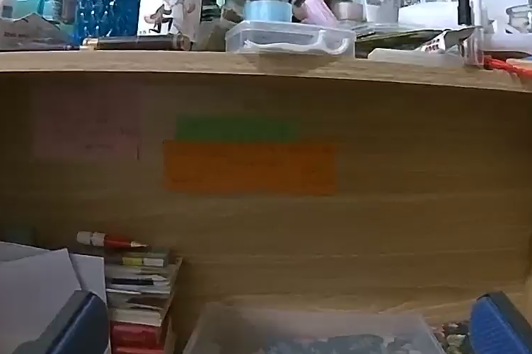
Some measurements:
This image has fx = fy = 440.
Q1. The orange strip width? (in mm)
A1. about 60 mm

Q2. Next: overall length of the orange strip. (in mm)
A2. about 207 mm

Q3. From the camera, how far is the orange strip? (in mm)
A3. about 529 mm

